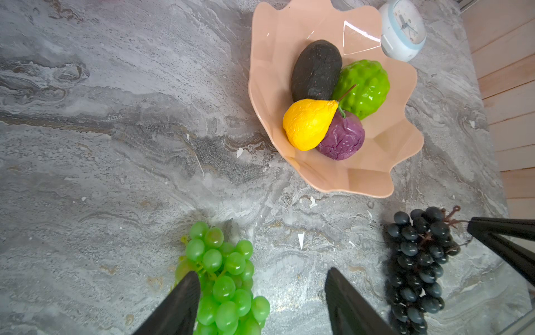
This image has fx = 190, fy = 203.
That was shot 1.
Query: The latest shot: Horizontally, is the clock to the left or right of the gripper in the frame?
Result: right
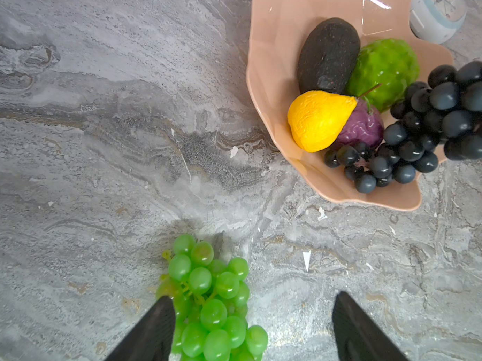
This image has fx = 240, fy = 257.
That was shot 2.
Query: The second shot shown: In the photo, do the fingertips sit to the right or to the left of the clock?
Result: left
